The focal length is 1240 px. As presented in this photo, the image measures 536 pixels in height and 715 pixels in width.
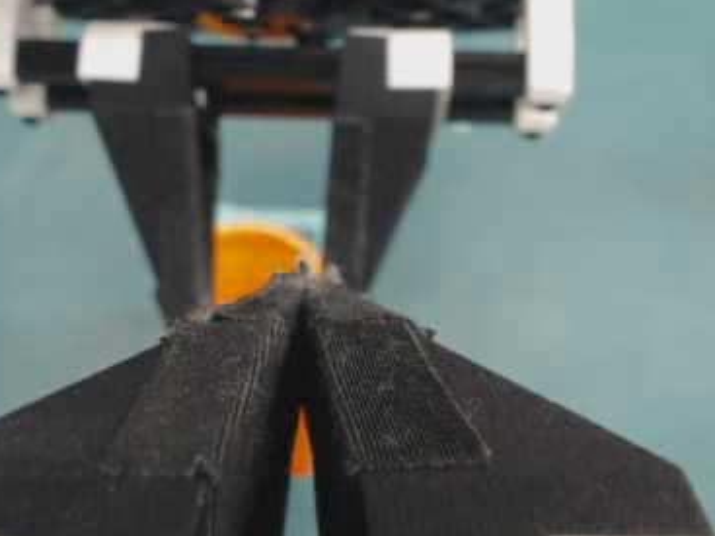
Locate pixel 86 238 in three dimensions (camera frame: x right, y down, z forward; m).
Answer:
(-0.113, -0.012, 0.512)

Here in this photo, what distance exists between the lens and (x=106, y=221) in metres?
0.522

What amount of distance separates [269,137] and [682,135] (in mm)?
194

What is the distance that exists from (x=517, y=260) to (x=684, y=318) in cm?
7.0

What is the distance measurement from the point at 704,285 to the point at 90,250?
0.250m

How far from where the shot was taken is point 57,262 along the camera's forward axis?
1.641ft

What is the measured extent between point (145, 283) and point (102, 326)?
29 mm

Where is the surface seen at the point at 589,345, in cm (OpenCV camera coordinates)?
(8.8, 3.0, 47.6)

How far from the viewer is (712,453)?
17.15 inches

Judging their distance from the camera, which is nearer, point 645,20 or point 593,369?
point 593,369

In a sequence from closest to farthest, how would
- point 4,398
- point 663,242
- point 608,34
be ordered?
point 4,398
point 663,242
point 608,34

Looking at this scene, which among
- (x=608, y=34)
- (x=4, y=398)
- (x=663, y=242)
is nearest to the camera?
(x=4, y=398)

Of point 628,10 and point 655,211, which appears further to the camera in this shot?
point 628,10

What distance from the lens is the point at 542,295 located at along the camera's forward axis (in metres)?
0.498

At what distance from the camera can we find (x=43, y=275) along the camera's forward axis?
19.41 inches

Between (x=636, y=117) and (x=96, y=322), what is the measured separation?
0.282 metres

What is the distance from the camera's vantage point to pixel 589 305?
49.4cm

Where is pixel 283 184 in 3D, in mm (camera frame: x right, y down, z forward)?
(-33, -37, 548)

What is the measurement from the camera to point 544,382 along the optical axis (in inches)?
18.08

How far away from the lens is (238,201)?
0.536 m

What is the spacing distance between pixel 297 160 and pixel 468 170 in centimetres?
7.7

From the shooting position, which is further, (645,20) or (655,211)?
(645,20)

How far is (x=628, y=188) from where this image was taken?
1.828 feet
